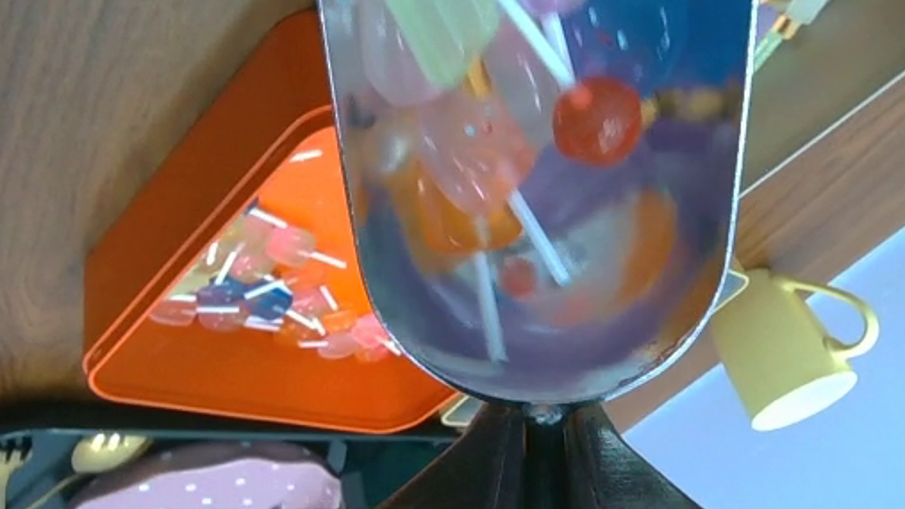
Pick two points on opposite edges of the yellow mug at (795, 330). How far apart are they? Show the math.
Real size ≈ 10.8 cm
Edges: (766, 269), (829, 403)
Size in the image = sqrt((829 - 766)^2 + (403 - 269)^2) = 148 px
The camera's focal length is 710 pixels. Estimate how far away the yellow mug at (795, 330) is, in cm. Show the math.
Depth = focal length * real size / size in the image = 710 * 10.8 / 148 = 51.8 cm
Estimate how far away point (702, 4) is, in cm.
9.9
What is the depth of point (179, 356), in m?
0.336
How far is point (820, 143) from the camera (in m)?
0.428
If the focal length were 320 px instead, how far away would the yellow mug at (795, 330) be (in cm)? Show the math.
Depth = focal length * real size / size in the image = 320 * 10.8 / 148 = 23.4 cm
